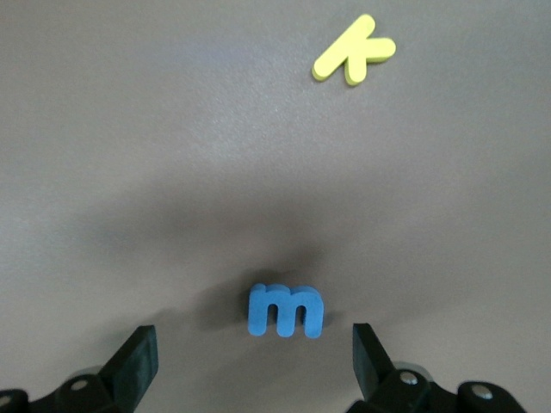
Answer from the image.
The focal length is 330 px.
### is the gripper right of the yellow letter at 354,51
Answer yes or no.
no

